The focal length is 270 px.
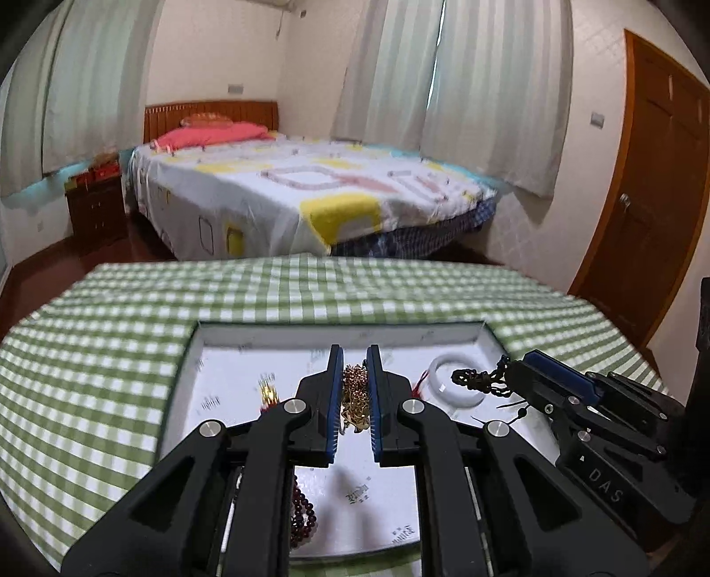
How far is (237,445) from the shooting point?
6.6cm

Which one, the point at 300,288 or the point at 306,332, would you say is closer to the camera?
the point at 306,332

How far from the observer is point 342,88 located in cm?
181.9

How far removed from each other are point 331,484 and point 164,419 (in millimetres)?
135

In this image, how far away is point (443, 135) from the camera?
4.831ft

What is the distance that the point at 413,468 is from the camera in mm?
182

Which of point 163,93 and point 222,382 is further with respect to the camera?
point 163,93

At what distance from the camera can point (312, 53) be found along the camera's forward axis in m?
1.817

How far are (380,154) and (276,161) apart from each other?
877 millimetres

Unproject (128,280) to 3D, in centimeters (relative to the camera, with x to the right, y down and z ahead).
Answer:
(-39.5, -1.1, 35.6)

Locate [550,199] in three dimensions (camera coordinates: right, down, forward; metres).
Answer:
(1.155, -0.515, 1.259)

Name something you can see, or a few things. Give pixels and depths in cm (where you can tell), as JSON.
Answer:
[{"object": "dark red bead bracelet", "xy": [302, 511]}, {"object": "bed", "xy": [302, 195], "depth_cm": 52.1}, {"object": "green checked tablecloth", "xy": [111, 355]}, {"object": "white-lined jewelry tray", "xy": [266, 331], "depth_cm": 26.1}, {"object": "white bangle", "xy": [444, 369]}, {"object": "black beads", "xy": [473, 378]}]

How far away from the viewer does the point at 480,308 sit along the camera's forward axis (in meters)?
0.379

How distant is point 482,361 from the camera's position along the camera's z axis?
29.3 cm

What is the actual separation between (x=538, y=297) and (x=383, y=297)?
0.355 metres

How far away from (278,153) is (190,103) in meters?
1.475

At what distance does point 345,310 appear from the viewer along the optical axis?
0.331 metres

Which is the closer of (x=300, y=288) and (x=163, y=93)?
(x=300, y=288)
